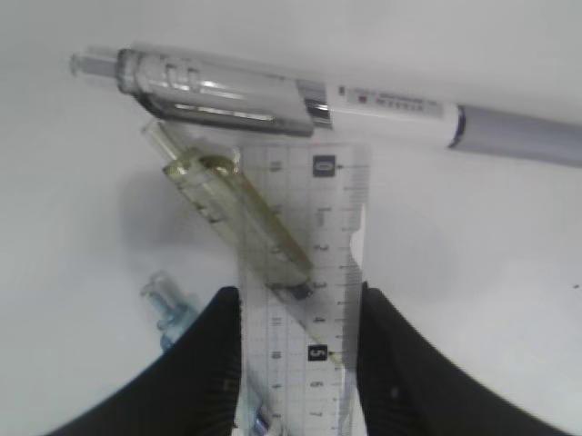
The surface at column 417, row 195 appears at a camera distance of thirteen centimetres.
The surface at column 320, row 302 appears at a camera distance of thirteen centimetres.
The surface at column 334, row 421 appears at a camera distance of fourteen centimetres.
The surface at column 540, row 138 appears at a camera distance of twelve centimetres.
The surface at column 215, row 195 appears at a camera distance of twelve centimetres.
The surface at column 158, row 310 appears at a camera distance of fourteen centimetres.
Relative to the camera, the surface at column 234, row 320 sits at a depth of ten centimetres.
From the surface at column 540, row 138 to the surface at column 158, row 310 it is twelve centimetres.
